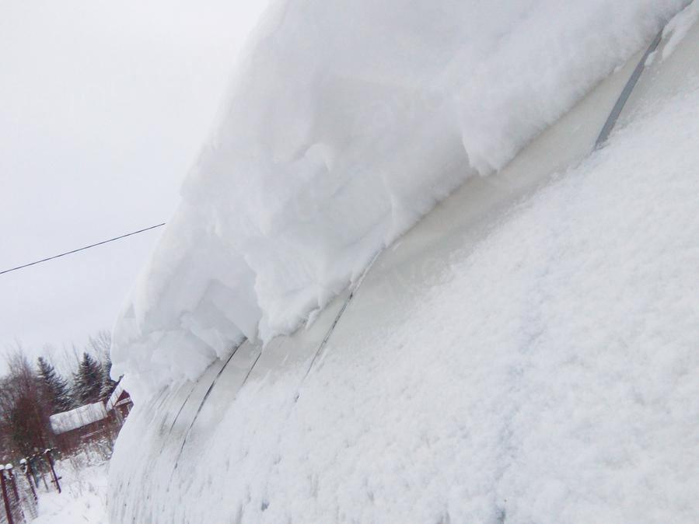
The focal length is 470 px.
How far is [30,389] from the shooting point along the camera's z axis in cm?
2308

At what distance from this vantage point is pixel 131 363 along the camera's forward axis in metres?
3.73

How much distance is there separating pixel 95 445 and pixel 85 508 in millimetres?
10685

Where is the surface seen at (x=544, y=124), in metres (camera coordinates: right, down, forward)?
(0.39, -0.27, 0.95)

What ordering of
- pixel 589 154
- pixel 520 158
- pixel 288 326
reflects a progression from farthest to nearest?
1. pixel 288 326
2. pixel 520 158
3. pixel 589 154

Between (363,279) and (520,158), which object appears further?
(363,279)

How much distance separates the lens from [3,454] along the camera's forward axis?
2022cm

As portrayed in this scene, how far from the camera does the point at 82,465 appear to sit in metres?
19.2

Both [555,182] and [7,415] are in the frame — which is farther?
[7,415]

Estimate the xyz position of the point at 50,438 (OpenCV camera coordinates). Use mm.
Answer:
(-13295, 7820, 20958)

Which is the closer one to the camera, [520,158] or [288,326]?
[520,158]

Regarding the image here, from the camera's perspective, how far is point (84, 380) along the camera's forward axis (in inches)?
1430

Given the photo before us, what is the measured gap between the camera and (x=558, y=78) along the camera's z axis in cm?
91

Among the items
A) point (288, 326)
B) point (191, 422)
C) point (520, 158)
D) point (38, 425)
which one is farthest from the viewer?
point (38, 425)

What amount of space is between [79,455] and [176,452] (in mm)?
23497

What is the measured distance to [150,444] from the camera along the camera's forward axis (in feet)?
8.73

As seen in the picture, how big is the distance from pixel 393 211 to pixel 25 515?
48.7 feet

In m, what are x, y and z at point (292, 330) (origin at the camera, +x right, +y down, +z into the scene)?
(-0.19, 0.23, 1.58)

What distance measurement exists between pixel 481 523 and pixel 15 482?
15.4 m

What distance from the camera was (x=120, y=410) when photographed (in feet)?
82.9

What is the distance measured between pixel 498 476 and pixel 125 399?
87.4ft

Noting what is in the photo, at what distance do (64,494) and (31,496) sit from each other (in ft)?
5.17

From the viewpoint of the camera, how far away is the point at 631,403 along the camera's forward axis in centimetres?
47
